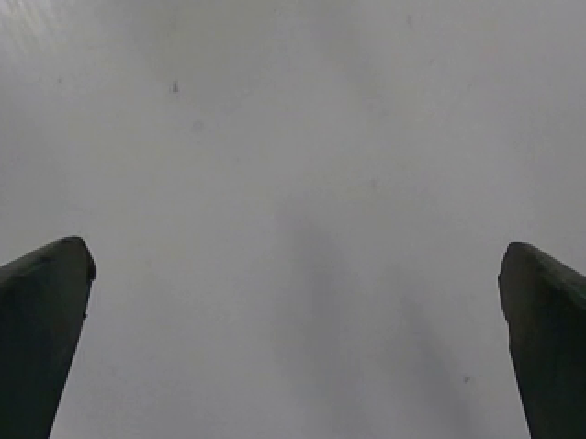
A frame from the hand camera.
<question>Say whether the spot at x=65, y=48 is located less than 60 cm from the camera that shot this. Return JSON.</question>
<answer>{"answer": true}</answer>
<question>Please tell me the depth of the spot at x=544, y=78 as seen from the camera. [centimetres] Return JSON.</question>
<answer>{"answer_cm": 26.9}</answer>
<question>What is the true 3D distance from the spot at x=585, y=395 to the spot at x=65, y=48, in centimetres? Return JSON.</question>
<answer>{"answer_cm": 21.9}</answer>
